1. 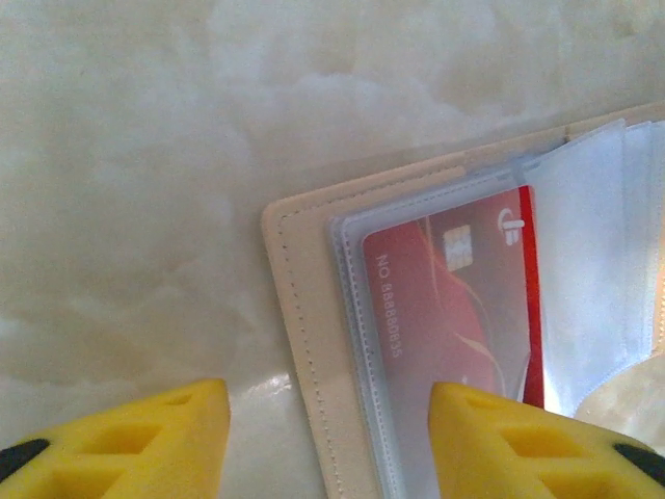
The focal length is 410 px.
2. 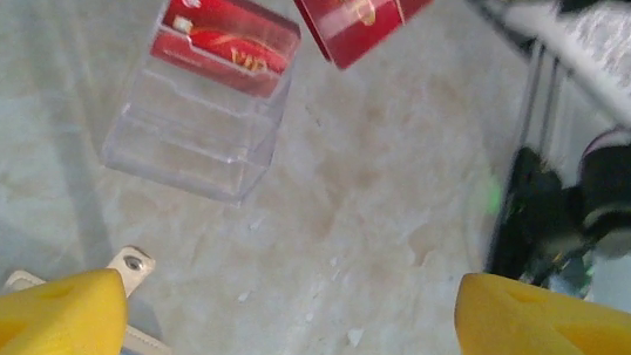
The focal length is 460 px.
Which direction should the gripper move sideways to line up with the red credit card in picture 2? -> left
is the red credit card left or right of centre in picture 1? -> right
